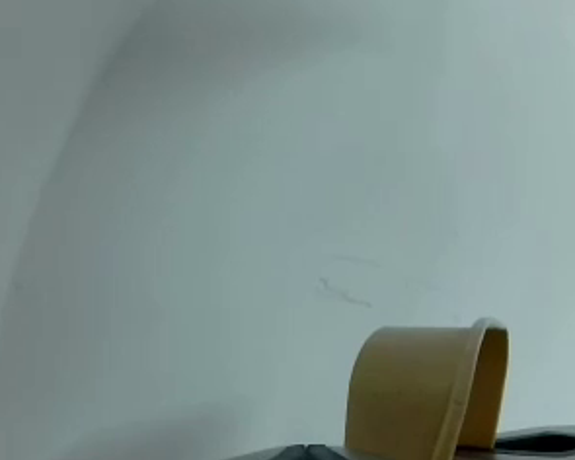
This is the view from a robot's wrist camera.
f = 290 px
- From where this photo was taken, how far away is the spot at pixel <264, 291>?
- 249 mm
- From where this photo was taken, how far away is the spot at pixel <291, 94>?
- 279 mm
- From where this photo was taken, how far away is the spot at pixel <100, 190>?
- 223 mm
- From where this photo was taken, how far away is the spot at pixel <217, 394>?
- 226 mm
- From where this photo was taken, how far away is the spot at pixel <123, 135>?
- 233 mm
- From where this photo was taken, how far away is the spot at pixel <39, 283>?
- 200 mm
